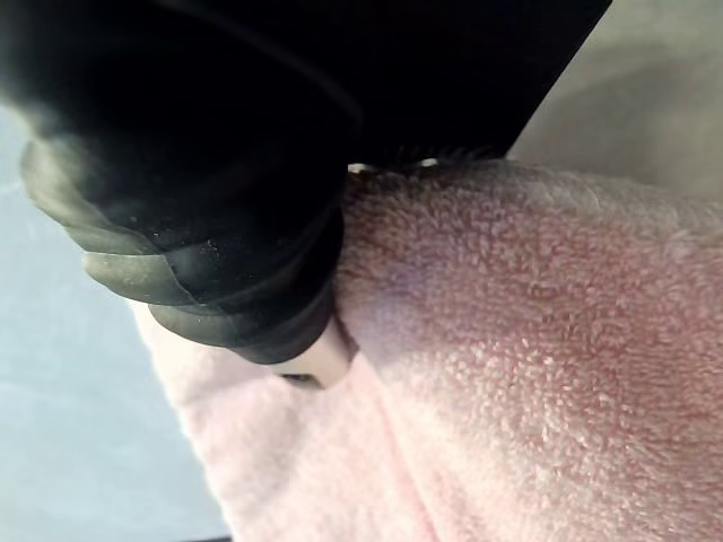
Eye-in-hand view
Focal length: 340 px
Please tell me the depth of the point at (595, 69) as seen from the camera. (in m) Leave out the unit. 0.158
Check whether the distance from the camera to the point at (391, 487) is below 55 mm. nope
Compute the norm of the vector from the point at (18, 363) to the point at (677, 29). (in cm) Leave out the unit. 45.6
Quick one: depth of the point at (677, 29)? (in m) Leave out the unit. 0.148
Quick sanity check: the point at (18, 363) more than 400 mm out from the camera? nope
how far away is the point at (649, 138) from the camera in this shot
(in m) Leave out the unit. 0.163
